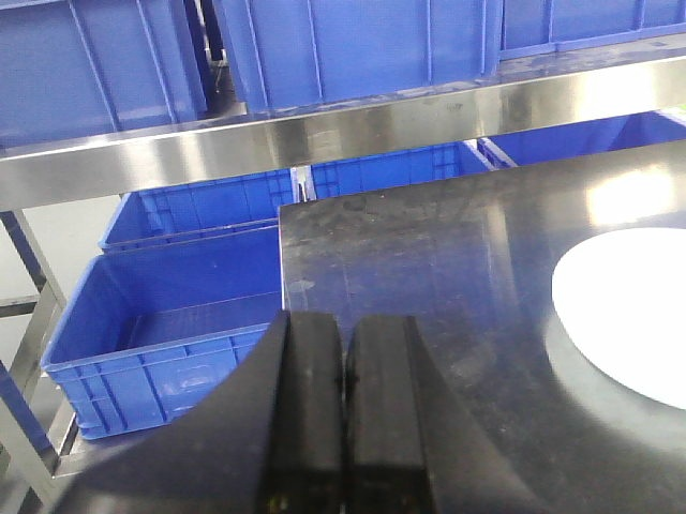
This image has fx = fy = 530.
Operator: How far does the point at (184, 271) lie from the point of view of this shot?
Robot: 117.1 centimetres
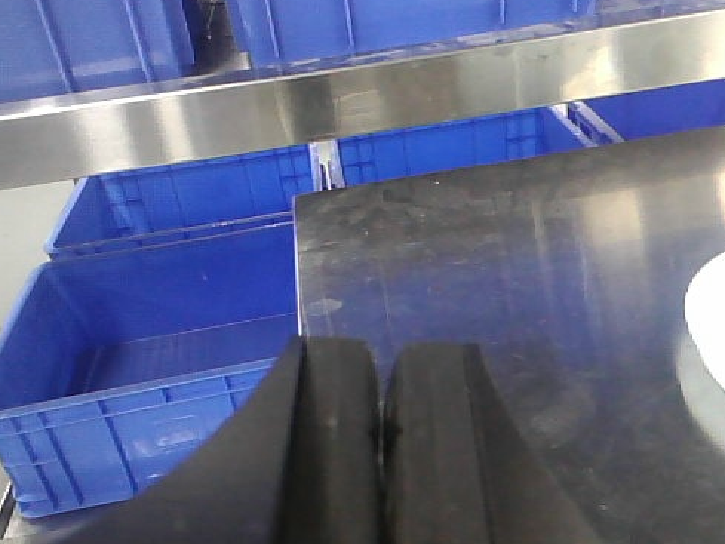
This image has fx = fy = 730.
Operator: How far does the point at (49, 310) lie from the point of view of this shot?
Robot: 110.6 centimetres
